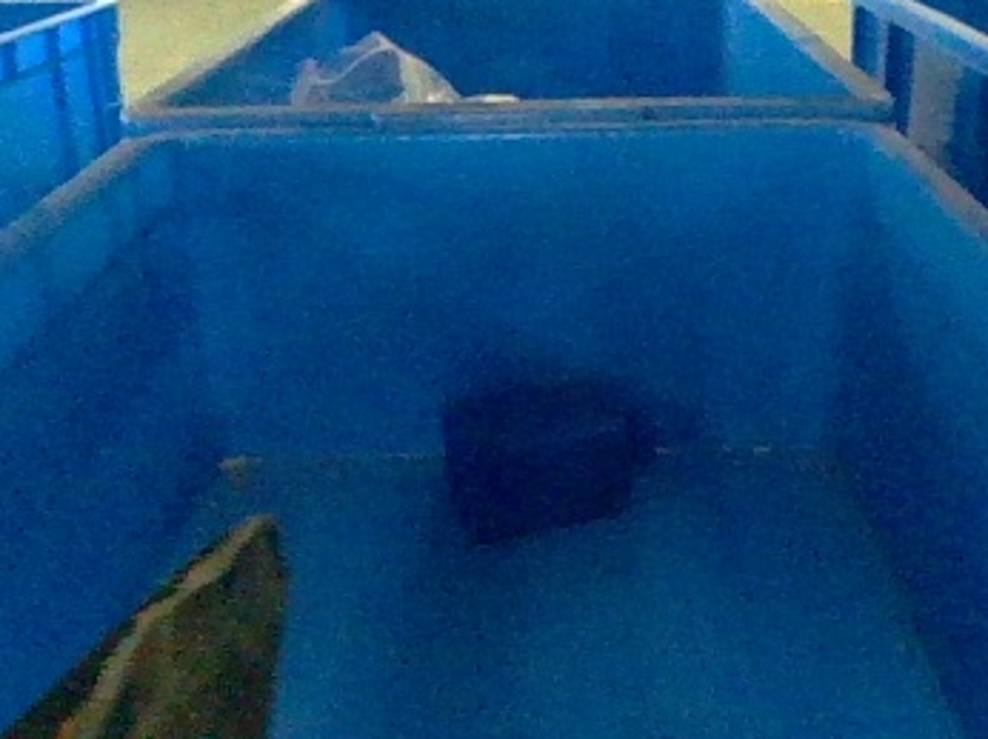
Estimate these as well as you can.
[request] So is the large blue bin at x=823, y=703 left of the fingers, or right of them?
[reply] right
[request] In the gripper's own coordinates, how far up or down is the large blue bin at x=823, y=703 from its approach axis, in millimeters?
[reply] 240 mm down
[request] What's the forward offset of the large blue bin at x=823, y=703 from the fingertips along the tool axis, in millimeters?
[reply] 188 mm
